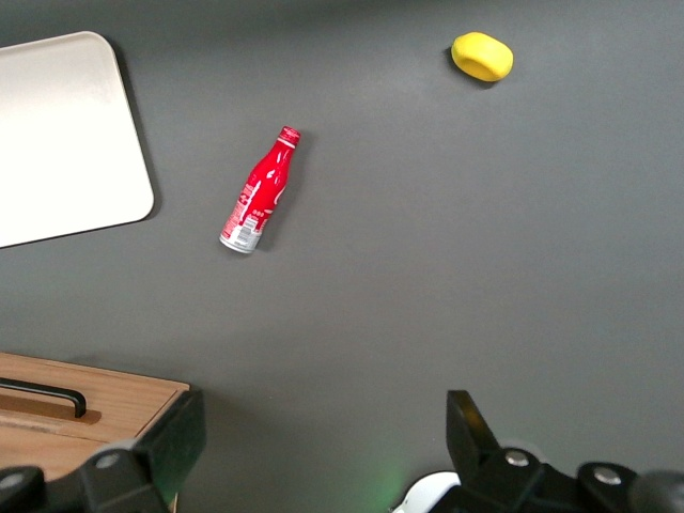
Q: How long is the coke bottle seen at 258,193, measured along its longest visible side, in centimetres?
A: 19.0 cm
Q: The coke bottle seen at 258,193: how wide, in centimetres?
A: 5.2 cm
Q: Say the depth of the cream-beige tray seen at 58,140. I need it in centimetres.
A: 60.4 cm
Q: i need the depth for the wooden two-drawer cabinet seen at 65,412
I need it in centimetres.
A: 54.0 cm
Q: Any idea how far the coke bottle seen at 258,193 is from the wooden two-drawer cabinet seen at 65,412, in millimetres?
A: 387 mm
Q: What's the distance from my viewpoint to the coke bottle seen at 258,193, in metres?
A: 0.579 m
